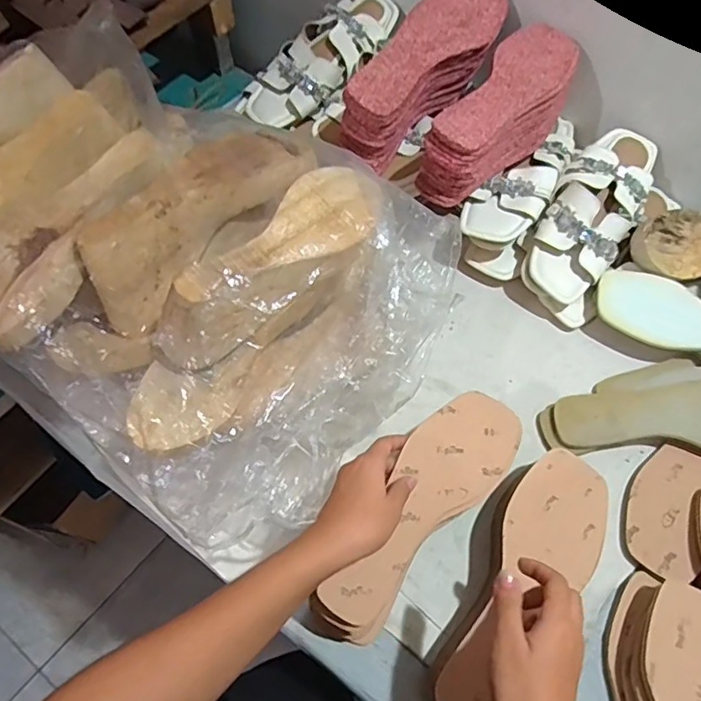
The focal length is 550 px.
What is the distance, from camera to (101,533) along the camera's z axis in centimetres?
124.0

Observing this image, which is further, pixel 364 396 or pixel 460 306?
pixel 460 306

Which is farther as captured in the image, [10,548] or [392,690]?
[10,548]

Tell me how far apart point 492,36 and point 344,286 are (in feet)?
1.243

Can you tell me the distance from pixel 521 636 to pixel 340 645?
20.5 centimetres

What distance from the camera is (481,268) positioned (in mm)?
671

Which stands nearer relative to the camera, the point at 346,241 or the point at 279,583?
the point at 279,583

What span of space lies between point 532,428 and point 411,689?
28.6 cm

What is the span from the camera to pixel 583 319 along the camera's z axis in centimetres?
64.0

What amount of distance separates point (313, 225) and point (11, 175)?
25.3 centimetres

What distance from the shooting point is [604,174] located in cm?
64.7

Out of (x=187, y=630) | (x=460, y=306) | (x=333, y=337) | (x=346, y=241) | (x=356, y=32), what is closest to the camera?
(x=187, y=630)

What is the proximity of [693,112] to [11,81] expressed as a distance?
728 mm

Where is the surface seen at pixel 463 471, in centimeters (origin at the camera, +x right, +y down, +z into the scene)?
(10.4, 11.2, 49.5)

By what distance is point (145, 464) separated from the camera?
16.47 inches

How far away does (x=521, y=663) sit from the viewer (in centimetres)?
33.4

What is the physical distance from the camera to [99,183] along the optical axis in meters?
0.472

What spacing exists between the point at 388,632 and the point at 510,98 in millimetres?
561

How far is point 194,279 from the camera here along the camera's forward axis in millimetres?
409

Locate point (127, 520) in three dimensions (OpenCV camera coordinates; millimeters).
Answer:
(-493, 380, 1248)

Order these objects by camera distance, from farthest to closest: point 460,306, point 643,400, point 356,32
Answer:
point 356,32
point 460,306
point 643,400

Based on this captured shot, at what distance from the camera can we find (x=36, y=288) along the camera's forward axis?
1.471 feet

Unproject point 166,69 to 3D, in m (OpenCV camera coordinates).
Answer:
(-0.340, -0.523, 1.115)
